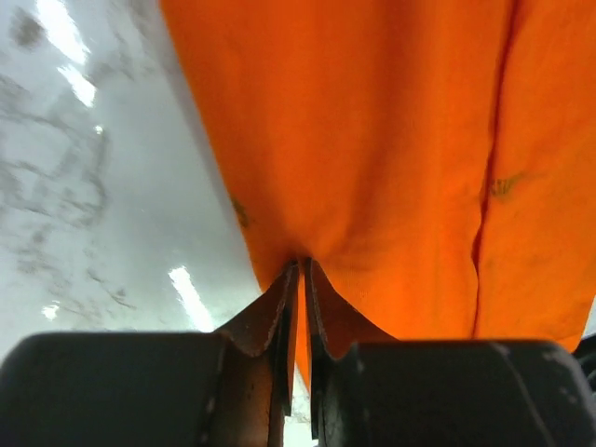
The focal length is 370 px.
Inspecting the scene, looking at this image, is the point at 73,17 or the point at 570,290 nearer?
the point at 73,17

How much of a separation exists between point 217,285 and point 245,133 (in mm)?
63

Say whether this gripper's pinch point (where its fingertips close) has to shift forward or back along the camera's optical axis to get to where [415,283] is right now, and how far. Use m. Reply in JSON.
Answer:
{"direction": "forward", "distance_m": 0.031}

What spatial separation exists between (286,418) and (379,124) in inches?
7.34

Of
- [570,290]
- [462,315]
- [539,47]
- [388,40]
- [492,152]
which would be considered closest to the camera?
[388,40]

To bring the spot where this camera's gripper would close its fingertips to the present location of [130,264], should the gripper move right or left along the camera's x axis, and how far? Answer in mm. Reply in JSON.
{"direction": "left", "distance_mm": 58}

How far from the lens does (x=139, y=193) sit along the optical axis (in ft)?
0.369

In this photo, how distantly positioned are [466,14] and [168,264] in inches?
5.08

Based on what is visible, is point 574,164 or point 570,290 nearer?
point 574,164

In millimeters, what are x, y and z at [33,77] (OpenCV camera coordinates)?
(-66, -36, 88)

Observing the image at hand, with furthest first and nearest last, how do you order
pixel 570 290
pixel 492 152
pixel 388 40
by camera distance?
1. pixel 570 290
2. pixel 492 152
3. pixel 388 40

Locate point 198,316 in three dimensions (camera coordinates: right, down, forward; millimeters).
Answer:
(-43, 38, 151)

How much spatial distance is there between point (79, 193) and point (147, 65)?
4.3 cm

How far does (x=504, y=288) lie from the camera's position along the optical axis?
211 millimetres

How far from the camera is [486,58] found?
125mm

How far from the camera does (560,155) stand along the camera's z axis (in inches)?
6.43

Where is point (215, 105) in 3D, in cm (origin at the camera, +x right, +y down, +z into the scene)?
(-2.5, -3.4, 10.4)

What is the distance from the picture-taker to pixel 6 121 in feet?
0.300

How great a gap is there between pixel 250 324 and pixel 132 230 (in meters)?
0.060

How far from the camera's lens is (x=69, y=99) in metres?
0.093

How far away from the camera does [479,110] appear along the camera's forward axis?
0.139 metres

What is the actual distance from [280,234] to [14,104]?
0.087m

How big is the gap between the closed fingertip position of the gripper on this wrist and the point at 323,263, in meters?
0.012

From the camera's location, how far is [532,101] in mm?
144

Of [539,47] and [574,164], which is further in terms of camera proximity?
[574,164]

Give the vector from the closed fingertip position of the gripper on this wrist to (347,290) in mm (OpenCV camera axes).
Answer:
(22, 12, 20)

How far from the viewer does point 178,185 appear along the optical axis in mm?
115
